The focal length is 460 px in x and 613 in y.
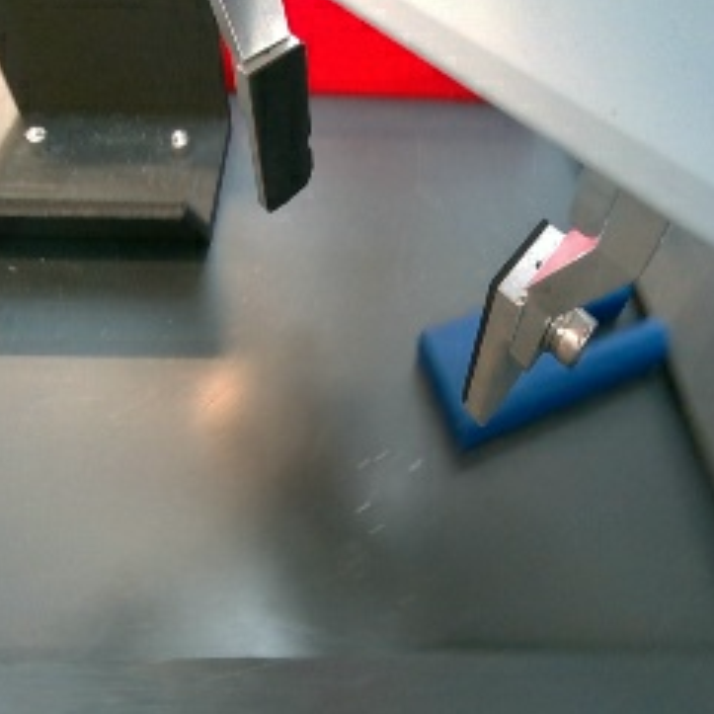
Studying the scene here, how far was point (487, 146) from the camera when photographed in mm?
277

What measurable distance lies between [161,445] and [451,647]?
117 mm

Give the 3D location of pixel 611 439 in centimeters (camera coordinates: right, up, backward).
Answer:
(10.3, -2.5, -18.6)

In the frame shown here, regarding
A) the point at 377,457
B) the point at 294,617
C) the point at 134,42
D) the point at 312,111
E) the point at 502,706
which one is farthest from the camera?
the point at 312,111

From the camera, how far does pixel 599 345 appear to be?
190 mm

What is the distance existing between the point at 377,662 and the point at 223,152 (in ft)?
0.686

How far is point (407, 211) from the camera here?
0.245 metres

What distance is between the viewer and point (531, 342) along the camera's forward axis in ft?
0.368

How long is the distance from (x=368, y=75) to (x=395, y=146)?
45mm

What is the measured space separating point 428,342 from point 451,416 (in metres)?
0.025

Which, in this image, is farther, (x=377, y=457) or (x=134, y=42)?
(x=134, y=42)

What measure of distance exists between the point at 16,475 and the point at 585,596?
20.5 cm

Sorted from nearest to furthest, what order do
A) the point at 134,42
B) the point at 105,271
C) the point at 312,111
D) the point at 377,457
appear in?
the point at 377,457 → the point at 105,271 → the point at 134,42 → the point at 312,111

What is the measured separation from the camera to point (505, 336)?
0.384 ft

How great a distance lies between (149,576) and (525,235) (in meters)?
0.207

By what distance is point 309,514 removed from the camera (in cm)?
16.5

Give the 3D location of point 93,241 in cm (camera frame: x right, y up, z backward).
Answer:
(-12.9, 4.2, -22.4)

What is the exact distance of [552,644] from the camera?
14.8cm

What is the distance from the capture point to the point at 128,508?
16.3 centimetres

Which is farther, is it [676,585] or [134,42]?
[134,42]

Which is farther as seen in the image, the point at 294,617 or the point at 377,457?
the point at 377,457

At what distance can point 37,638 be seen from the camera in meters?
0.142

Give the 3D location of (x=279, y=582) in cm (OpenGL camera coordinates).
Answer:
(-2.6, -5.7, -15.4)
